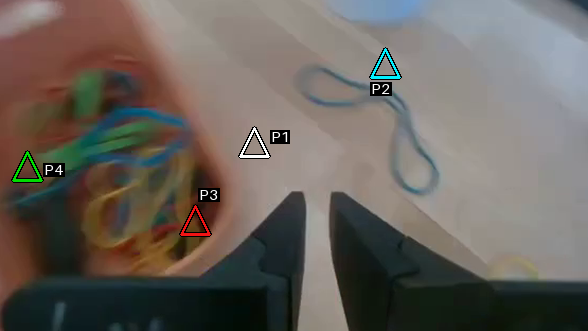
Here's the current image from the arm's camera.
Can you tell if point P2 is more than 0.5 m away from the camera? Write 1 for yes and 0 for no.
0

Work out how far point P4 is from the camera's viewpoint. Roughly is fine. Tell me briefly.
Roughly 0.24 m from the viewpoint.

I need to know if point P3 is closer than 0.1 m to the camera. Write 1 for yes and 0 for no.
0

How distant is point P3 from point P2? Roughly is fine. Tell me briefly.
~0.20 m

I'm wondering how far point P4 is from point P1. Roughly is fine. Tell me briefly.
About 0.17 m apart.

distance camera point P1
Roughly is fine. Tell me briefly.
Its depth is about 0.26 m.

